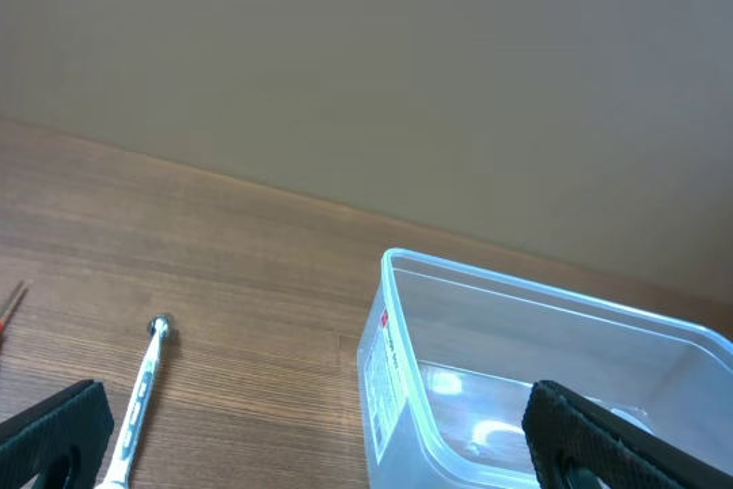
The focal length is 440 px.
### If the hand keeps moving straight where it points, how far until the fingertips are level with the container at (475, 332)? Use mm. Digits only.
232

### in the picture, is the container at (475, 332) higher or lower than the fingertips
higher

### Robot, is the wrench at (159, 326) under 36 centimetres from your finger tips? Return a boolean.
true

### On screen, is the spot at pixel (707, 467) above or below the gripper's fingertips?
below

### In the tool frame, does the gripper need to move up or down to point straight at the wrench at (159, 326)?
down

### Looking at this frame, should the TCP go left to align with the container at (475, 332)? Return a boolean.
false

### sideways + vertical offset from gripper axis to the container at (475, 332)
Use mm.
right by 130; down by 157

